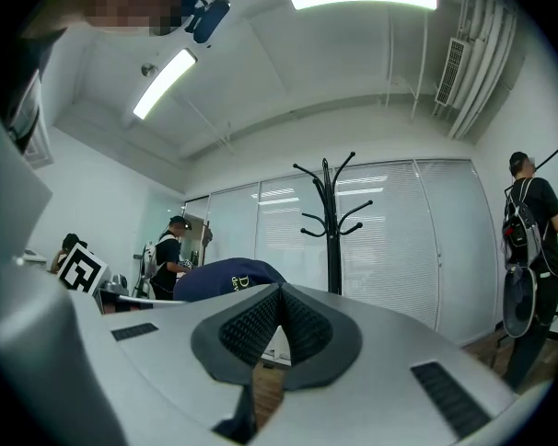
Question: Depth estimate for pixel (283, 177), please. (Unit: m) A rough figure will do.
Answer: 1.8 m

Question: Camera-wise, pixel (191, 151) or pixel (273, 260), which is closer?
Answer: Pixel (273, 260)

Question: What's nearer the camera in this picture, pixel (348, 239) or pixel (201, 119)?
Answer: Pixel (348, 239)

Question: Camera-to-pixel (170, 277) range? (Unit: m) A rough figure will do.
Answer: 1.3 m

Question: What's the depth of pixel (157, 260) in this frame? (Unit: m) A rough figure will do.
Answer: 1.2 m

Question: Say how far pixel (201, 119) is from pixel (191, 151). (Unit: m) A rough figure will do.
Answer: 0.8 m

